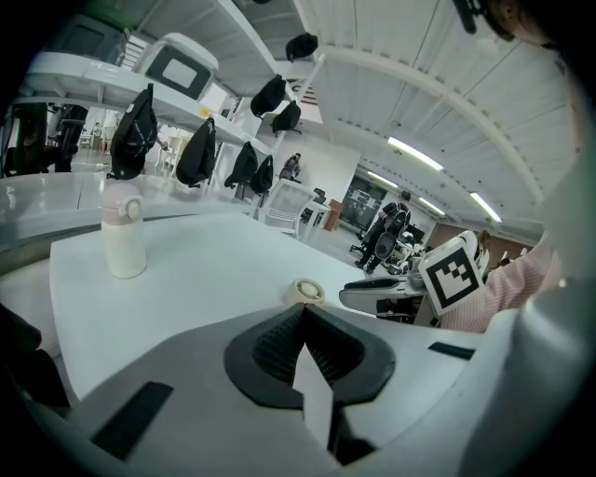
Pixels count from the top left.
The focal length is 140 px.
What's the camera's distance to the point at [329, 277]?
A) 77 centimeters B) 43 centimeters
B) 43 centimeters

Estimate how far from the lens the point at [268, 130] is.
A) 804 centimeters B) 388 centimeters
B) 388 centimeters

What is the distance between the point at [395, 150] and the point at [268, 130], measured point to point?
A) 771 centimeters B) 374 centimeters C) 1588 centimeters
B) 374 centimeters

